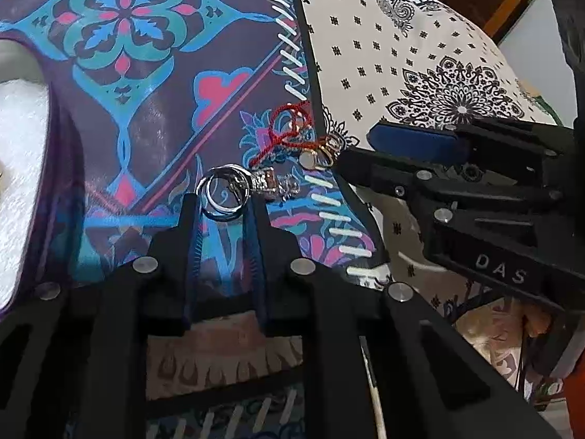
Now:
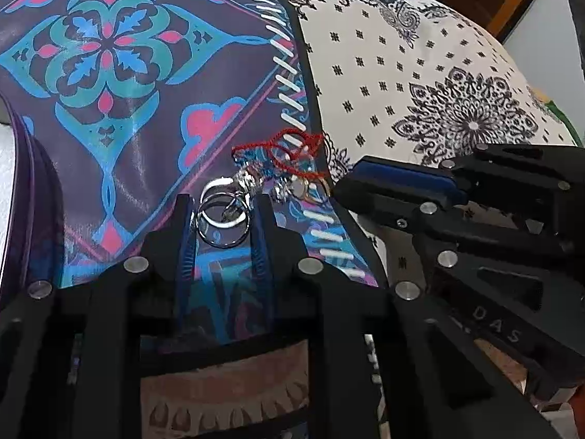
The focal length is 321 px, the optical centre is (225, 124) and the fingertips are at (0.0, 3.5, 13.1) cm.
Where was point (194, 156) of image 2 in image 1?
[205, 117]
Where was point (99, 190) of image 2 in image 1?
[114, 145]
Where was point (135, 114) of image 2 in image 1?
[151, 76]
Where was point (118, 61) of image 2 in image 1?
[135, 28]
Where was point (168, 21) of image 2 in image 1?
out of view
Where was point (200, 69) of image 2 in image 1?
[211, 39]
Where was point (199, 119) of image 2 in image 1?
[210, 84]
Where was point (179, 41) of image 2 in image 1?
[193, 14]
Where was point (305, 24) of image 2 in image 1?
[307, 7]
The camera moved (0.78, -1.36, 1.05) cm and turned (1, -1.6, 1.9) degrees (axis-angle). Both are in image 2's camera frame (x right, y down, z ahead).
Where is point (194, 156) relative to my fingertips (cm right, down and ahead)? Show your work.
Same point in image 1: (205, 117)
Lens distortion: small
Corrected for the turn = (205, 117) rotated by (-1, 1.6, -1.9) degrees = (214, 123)
Shift in y = 123 - 156 = -33 px
Pixels from centre = 123 - 124 = -1 px
Depth = (focal length × move down - pixels from centre × move ahead) / shift = (321 × (-1.36) - (-1) × 1.05) / (-33) = (-436.56 - (-1.05)) / (-33) = -435.51 / (-33) = 13.2 cm
Right of the camera = (x - centre x) × depth / focal length = (194 - 225) × 13.2 / 321 = -1.3 cm
Down from the camera = (y - centre y) × depth / focal length = (156 - 124) × 13.2 / 321 = 1.3 cm
From the fingertips = (right, down, depth) - fingertips = (-1.3, 1.3, 13.2) - (0.0, 3.5, 13.1) = (-1.3, -2.2, 0.1) cm
If I closed now, would that point be between the fingertips? no
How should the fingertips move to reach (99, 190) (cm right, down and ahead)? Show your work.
Same point in image 1: (114, 145)
Lens distortion: too large to triangulate
Depth ≈ 11.5 cm
Right of the camera ≈ -4.9 cm
Down from the camera ≈ 2.5 cm
From the fingertips = (right, down, depth) - fingertips = (-4.9, 2.5, 11.5) - (0.0, 3.5, 13.1) = (-4.9, -1.0, -1.6) cm
If I closed now, would that point be between the fingertips? maybe
